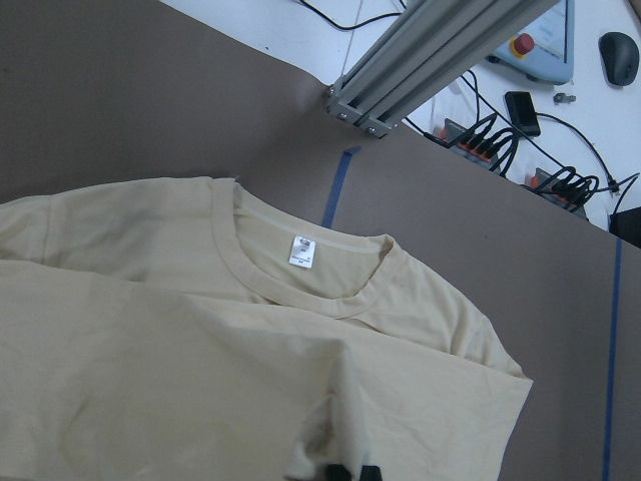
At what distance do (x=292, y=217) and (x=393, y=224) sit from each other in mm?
107

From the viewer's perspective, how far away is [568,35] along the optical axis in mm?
812

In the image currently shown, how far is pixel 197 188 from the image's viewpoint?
374 mm

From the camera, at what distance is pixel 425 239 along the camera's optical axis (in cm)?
47.3

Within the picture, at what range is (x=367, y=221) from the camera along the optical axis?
1.468 feet

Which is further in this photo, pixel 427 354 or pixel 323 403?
pixel 427 354

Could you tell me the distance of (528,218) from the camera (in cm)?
54.4

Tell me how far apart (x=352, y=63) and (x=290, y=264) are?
33.7 centimetres

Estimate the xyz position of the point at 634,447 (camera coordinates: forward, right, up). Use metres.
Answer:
(0.543, 0.368, -0.240)

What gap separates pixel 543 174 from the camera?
69.9cm

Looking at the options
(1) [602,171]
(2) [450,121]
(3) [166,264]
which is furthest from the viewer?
(1) [602,171]

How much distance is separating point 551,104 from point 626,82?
237 millimetres

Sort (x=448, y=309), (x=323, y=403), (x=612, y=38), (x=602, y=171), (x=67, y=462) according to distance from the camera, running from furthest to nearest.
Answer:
(x=612, y=38), (x=602, y=171), (x=448, y=309), (x=67, y=462), (x=323, y=403)

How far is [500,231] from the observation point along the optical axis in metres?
0.52

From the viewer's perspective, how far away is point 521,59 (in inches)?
29.13

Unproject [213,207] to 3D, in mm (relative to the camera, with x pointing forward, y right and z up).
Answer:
(378, -87, 29)

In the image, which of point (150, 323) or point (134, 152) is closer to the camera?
point (150, 323)

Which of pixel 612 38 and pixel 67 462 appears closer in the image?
pixel 67 462

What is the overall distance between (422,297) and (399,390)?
92 mm

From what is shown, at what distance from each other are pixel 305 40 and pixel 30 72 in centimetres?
33.8

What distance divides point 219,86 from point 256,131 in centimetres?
5.0

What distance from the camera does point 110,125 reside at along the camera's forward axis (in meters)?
0.36

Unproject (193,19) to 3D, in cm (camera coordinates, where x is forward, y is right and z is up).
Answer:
(41.2, -11.3, 19.8)
